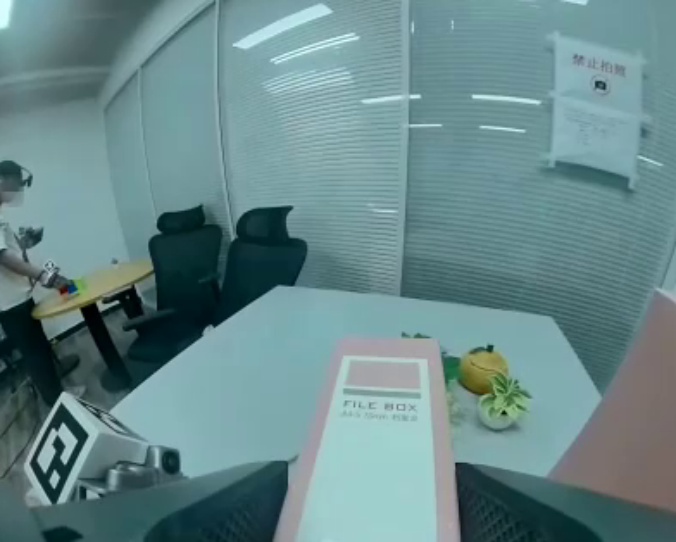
the point at column 435, row 472 camera depth (centimetres):
7.0
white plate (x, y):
not in this picture
the point at column 311, row 140–the desk stand black office chairs at column 233, row 251 distance (centimetres):
65.3
labelled file box pixel:
column 373, row 413
depth reading for the point at column 254, row 289 (centimetres):
120.0
